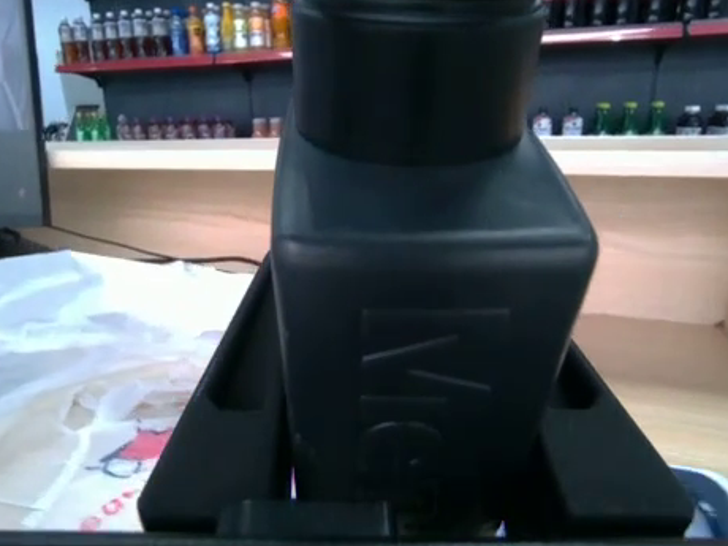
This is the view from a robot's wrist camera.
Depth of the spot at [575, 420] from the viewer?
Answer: roughly 79 millimeters
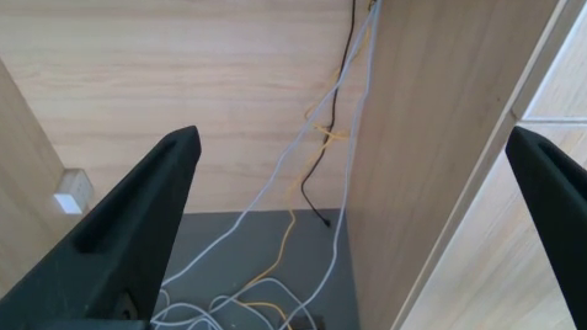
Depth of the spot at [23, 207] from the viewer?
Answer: roughly 874 millimeters
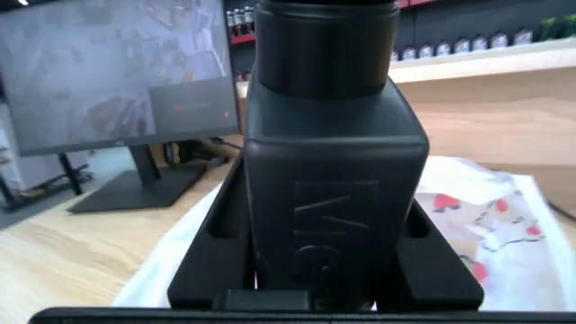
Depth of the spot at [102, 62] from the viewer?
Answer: roughly 520 millimeters
